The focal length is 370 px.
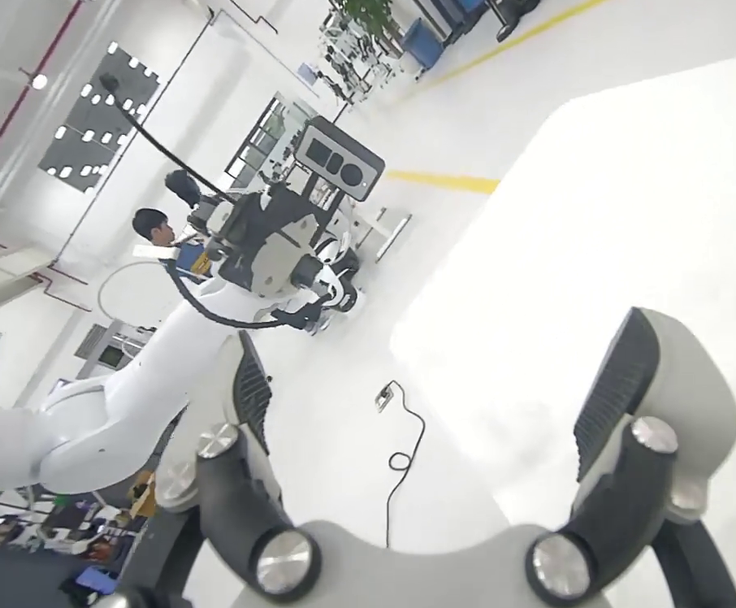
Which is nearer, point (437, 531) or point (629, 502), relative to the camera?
point (629, 502)

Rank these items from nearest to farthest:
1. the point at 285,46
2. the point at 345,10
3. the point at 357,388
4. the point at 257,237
the point at 257,237 < the point at 357,388 < the point at 345,10 < the point at 285,46

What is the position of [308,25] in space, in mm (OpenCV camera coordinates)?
(-922, -4634, 6317)

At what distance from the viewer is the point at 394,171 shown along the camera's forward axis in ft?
13.163

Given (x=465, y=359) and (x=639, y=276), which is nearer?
(x=639, y=276)

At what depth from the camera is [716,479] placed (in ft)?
0.728

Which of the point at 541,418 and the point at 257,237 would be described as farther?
the point at 541,418

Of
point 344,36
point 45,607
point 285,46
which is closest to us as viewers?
point 45,607

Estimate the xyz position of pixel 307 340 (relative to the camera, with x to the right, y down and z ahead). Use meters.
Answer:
(-0.521, 0.346, 3.486)

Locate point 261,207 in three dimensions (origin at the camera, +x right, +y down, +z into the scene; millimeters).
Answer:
(-57, -54, 215)

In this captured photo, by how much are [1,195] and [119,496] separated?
556.9 centimetres

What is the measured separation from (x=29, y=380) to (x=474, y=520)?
842.6cm

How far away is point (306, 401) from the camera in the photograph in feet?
9.007

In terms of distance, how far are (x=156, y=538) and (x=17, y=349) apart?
891.9 centimetres

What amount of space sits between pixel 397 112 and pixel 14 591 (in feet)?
21.463

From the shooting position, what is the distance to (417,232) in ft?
8.801

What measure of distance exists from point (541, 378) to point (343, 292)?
2332mm

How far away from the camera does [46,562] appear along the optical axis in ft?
12.651

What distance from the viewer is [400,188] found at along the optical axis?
139.68 inches

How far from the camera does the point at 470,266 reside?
61.6 cm

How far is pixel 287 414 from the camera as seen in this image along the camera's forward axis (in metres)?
2.947

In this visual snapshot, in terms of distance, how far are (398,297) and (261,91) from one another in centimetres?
618.6

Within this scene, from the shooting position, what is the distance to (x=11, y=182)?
22.836 ft
